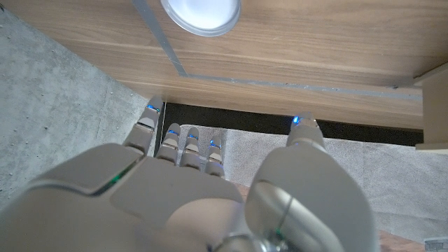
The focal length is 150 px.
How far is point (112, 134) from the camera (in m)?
0.458
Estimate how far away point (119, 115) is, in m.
0.472
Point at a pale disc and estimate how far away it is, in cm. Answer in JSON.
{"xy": [201, 12], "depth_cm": 17.6}
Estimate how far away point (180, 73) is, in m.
0.345
